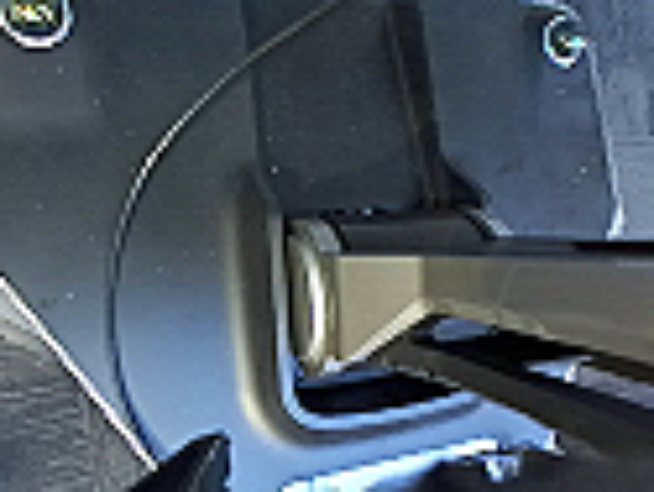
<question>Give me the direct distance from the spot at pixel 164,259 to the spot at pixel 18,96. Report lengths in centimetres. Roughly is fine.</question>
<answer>17 cm</answer>
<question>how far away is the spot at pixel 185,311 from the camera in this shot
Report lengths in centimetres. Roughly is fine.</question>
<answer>38 cm</answer>
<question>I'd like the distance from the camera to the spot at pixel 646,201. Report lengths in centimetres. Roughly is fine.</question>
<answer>104 cm</answer>
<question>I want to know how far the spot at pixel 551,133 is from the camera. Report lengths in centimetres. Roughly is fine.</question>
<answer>56 cm</answer>
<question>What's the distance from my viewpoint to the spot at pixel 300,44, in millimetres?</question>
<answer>495 mm</answer>
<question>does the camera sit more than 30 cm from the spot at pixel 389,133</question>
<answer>yep</answer>
